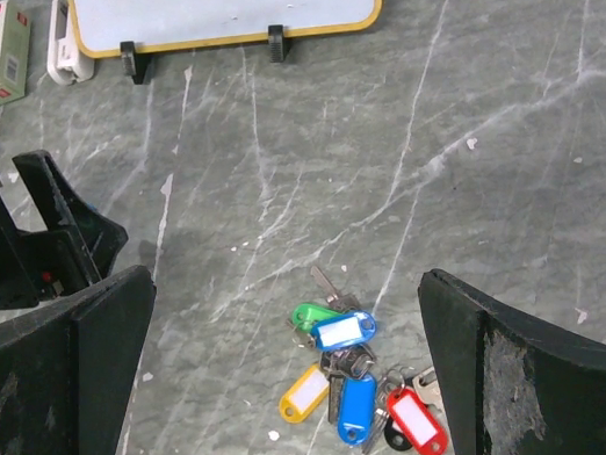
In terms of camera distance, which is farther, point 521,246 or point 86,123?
point 86,123

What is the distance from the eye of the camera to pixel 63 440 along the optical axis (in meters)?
0.10

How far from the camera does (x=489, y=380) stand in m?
0.10

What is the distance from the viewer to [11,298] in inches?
12.00

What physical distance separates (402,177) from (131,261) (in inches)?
9.47

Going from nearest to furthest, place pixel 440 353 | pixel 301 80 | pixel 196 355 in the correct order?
pixel 440 353 < pixel 196 355 < pixel 301 80

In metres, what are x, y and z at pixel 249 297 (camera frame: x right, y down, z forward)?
(-0.043, 0.055, 0.362)

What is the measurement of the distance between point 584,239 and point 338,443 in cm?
22.3

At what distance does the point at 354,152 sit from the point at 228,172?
0.367ft

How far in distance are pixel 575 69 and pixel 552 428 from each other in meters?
0.37

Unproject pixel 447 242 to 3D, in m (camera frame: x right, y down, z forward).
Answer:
(0.108, 0.011, 0.340)

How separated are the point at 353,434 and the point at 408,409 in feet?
0.14

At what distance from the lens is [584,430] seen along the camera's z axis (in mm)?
70

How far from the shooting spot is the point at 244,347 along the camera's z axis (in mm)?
351

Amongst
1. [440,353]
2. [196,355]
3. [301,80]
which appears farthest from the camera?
[301,80]

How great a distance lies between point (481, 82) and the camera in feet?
1.23

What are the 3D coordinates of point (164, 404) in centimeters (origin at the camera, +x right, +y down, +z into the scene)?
(-10.7, 13.6, 35.1)

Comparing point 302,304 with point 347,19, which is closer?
point 302,304

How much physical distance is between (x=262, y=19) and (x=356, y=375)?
30.9cm

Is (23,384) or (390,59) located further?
(390,59)

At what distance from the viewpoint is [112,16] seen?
431 millimetres

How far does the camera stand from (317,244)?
363 millimetres

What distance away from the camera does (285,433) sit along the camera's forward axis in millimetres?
325
